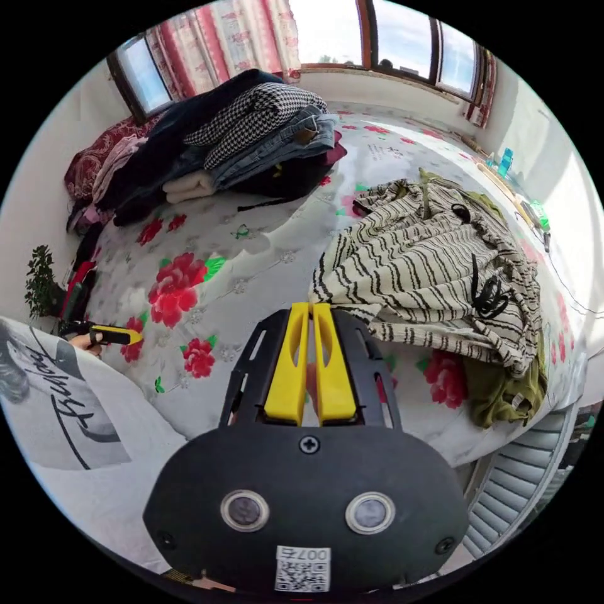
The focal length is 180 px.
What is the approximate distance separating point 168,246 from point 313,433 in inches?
21.31

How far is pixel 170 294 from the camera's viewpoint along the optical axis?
32.8 centimetres

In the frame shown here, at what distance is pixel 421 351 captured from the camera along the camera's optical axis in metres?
0.256

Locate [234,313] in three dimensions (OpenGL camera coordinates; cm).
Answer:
(-12.2, -0.8, -29.7)

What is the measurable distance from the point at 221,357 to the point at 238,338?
4.5 cm

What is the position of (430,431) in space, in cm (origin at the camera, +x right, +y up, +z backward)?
(21.1, -20.5, -20.9)

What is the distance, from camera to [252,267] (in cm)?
32.5

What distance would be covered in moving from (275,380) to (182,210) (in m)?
0.628

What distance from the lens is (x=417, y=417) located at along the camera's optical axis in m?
0.221

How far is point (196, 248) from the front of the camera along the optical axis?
1.191 feet

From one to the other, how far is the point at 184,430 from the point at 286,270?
1.183ft

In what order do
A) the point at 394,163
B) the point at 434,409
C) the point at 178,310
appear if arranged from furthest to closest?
the point at 394,163, the point at 178,310, the point at 434,409

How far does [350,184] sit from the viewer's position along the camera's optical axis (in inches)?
15.82

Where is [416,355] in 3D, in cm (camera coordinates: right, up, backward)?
(18.8, -7.7, -25.5)

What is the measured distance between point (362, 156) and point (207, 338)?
71.2 cm

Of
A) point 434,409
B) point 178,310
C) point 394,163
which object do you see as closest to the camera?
point 434,409

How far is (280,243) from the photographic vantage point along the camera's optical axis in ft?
1.121

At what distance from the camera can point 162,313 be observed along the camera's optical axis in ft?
1.026

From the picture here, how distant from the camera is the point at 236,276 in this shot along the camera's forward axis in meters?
0.320

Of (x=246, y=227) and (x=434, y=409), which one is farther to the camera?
(x=246, y=227)

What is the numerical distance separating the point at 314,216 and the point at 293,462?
41.5 centimetres
